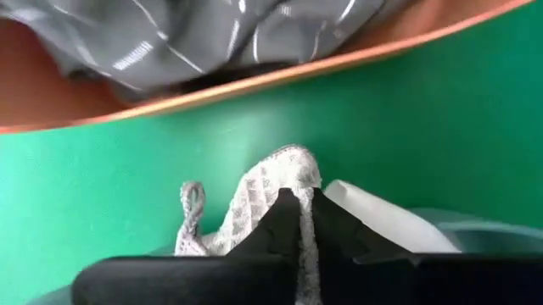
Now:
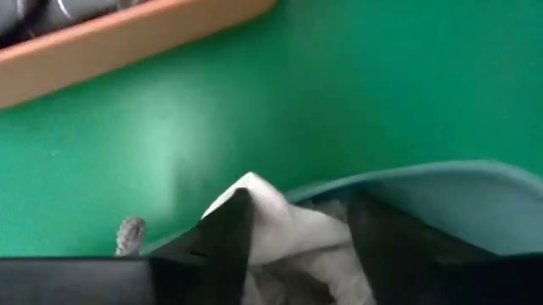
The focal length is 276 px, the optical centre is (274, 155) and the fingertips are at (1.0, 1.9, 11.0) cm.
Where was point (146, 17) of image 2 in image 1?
[325, 68]
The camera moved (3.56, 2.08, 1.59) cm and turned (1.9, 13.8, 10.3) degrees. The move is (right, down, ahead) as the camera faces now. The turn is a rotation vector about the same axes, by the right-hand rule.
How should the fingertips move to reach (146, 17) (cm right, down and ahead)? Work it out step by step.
In image 1: (325, 68)
Lens distortion: small
With the camera's turn undone = (325, 68) rotated by (-1.9, -13.8, -10.3) degrees = (243, 77)
Parallax in x = 243 − 146 = 97 px
Pixels from centre = 243 − 274 = -31 px
Depth = (focal length × move right − pixels from centre × move ahead) ÷ parallax = (276 × 3.56 − (-31) × 1.59) ÷ 97 = (982.56 − (-49.29)) ÷ 97 = 1031.85 ÷ 97 = 10.6 cm
Right of the camera = (x − centre x) × depth ÷ focal length = (146 − 274) × 10.6 ÷ 276 = -4.9 cm
Down from the camera = (y − centre y) × depth ÷ focal length = (17 − 155) × 10.6 ÷ 276 = -5.3 cm
From the fingertips = (right, down, depth) − fingertips = (-4.9, -5.3, 10.6) − (1.0, 1.9, 11.0) = (-5.9, -7.2, -0.4) cm
Between the fingers? no
